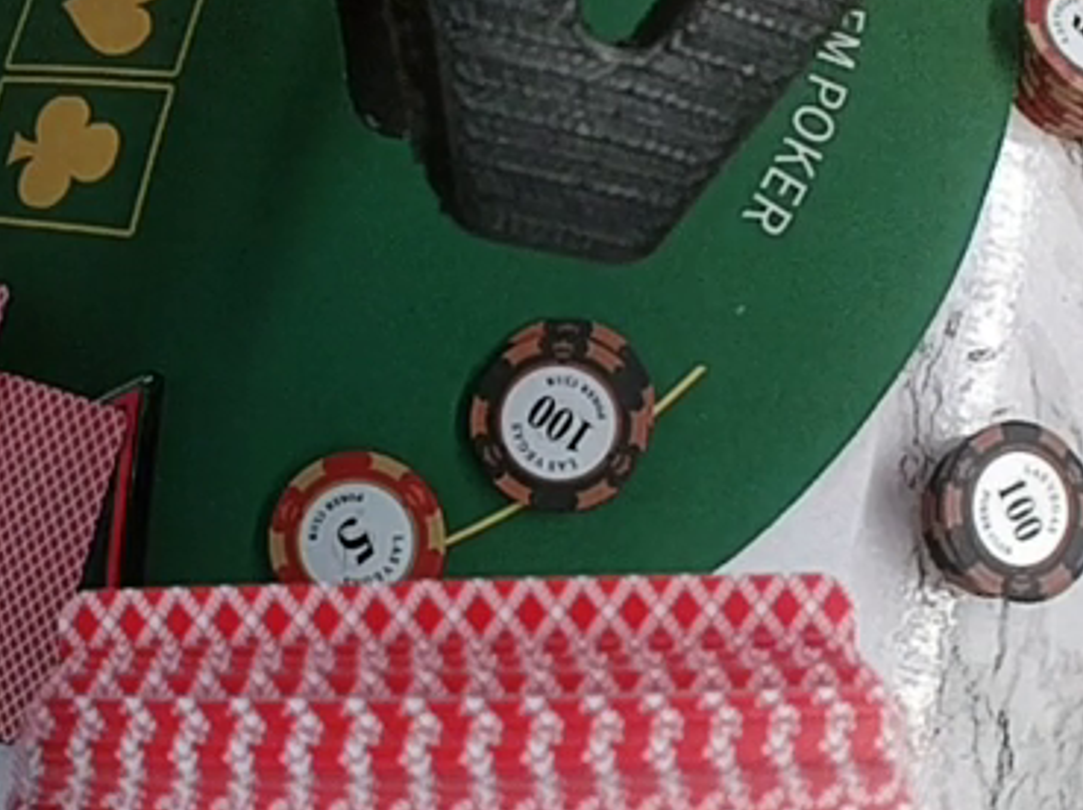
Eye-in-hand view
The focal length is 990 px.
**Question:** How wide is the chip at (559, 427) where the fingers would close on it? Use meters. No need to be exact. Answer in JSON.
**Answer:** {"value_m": 0.04}

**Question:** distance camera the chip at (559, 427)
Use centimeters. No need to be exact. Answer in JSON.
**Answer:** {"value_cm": 22}

